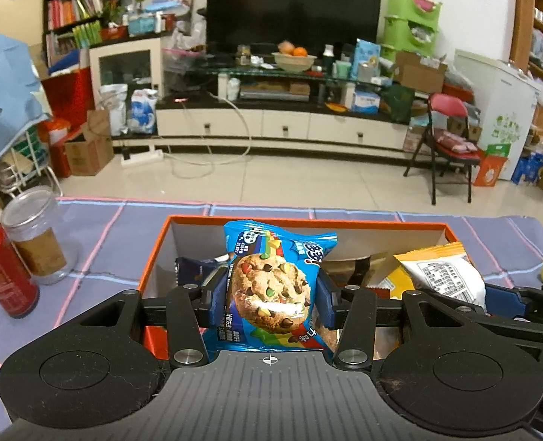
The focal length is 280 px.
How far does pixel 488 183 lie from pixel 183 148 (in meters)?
1.91

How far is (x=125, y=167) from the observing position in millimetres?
1306

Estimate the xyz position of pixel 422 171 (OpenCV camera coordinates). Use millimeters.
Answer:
(901, -289, 1483)

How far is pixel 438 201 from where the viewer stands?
125.2 cm

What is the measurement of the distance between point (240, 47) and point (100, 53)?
820 millimetres

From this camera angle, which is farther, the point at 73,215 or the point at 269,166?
the point at 269,166

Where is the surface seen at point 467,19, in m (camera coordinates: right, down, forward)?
(1.513, -1.525, 1.308)

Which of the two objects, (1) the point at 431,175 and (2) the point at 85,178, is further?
(1) the point at 431,175

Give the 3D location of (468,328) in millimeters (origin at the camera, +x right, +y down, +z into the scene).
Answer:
(59, 33, 64)

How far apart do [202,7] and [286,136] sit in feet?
3.69

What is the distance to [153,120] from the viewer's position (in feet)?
4.39

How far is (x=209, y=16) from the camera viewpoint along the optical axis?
1268mm

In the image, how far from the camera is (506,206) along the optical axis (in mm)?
1281

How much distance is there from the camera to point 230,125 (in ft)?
4.45

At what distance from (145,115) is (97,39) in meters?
0.68

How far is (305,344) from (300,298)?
22 millimetres

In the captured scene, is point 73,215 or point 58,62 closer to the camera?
point 73,215

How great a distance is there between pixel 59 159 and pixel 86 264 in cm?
126.6

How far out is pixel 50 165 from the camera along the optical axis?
1.07 meters

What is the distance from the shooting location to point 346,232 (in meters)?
0.26

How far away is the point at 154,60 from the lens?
1221mm
